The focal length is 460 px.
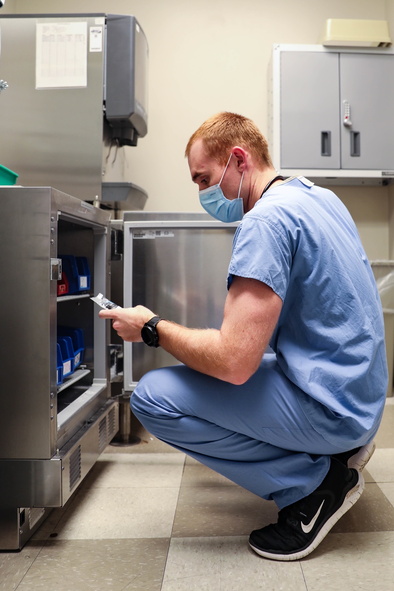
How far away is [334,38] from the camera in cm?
242

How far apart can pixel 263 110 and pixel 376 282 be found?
1.20m

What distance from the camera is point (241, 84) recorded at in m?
2.73

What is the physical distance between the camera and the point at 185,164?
2740 mm

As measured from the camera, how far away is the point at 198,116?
9.02 feet

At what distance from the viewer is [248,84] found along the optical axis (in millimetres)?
2732

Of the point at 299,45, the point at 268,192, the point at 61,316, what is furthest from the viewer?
the point at 299,45

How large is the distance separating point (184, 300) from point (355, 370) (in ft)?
2.42

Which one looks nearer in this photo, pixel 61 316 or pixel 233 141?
pixel 233 141

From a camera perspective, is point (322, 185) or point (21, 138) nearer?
point (21, 138)

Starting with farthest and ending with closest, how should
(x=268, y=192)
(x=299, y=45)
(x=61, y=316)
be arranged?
(x=299, y=45) → (x=61, y=316) → (x=268, y=192)

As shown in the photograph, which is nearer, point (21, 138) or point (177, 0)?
point (21, 138)

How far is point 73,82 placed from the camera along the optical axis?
1781 millimetres

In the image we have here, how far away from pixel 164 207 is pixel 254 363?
2035 millimetres

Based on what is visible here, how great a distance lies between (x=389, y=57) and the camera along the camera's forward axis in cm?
250

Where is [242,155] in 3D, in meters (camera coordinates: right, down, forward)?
(0.10, -0.32, 1.05)

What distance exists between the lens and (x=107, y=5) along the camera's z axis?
8.92 ft

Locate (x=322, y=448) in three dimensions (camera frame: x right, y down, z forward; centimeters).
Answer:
(26, 32, 97)

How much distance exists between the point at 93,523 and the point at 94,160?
1.28 m

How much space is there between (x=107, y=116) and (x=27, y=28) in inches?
18.2

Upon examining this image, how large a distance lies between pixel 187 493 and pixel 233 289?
0.71 m

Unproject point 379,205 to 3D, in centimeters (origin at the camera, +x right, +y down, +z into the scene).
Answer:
(110, -54, 279)

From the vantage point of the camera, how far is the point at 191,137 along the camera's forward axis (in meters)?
1.12
